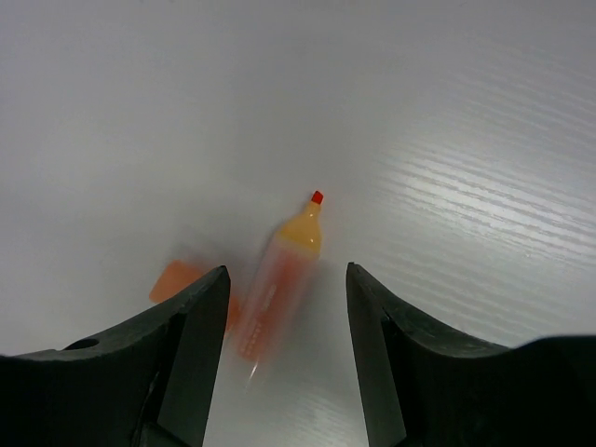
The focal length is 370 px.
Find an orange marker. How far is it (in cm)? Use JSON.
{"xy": [286, 267], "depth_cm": 17.1}
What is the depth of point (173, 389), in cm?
8.3
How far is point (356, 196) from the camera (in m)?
0.18
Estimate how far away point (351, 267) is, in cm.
14.2
